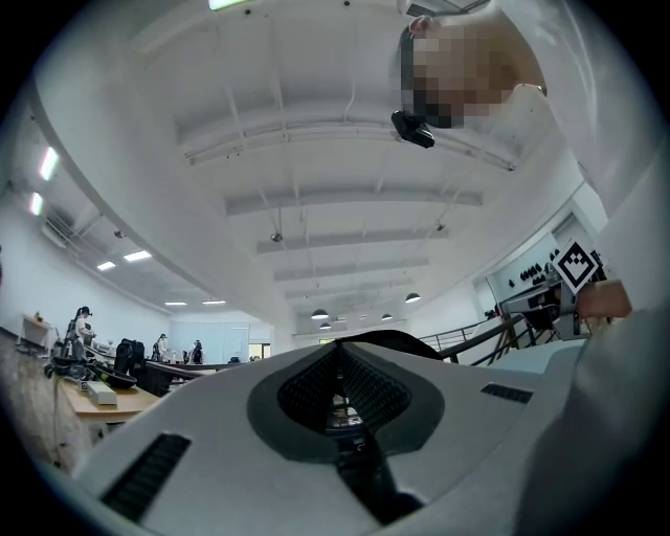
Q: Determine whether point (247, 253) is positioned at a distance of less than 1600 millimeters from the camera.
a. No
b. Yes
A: a
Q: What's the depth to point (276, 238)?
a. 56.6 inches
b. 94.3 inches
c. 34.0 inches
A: b
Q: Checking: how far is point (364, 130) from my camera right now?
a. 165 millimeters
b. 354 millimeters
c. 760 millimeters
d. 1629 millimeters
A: d
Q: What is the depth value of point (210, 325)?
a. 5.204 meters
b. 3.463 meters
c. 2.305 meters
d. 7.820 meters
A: a
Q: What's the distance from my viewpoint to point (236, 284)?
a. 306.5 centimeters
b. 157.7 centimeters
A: a
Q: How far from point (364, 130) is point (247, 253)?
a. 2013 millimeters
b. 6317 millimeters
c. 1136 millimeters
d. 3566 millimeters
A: d
